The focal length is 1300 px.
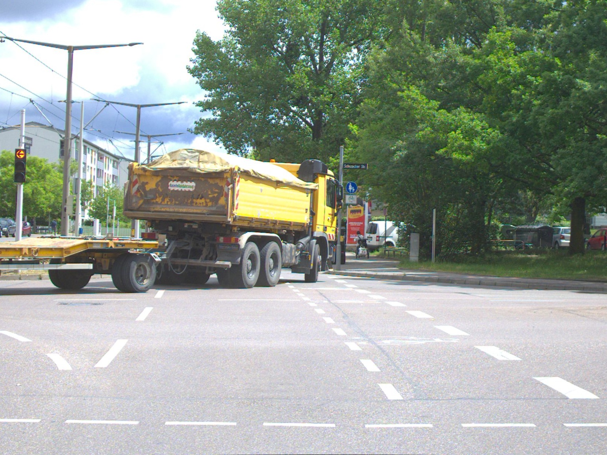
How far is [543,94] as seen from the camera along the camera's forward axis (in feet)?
137

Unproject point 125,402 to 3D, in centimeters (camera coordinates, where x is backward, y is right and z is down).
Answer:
(-1024, -140, 136)

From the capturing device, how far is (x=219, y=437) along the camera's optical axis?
8.75m

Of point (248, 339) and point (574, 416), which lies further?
point (248, 339)

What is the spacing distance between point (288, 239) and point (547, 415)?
22.3m

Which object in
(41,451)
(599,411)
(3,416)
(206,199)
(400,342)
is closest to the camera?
(41,451)

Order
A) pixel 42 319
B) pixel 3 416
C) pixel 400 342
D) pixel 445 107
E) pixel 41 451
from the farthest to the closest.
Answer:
pixel 445 107
pixel 42 319
pixel 400 342
pixel 3 416
pixel 41 451

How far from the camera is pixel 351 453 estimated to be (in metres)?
8.27

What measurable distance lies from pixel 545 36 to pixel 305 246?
16.4m

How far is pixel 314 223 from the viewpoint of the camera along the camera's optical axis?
32207 millimetres

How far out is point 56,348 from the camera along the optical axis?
14191 mm

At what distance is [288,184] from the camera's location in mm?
30512

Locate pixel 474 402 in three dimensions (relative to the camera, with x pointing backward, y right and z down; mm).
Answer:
(-10502, 1380, 1409)

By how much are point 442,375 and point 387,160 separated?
35.8 meters

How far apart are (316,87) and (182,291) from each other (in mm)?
53455

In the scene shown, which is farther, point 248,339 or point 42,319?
point 42,319

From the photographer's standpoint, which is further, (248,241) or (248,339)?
(248,241)

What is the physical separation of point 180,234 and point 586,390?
61.1 ft

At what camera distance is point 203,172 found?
28172 mm

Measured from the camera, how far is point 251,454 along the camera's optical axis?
817 centimetres

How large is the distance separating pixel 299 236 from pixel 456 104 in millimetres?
17256

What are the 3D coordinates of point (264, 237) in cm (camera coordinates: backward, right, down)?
(-3073, -92, 23)

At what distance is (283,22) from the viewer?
79.6m
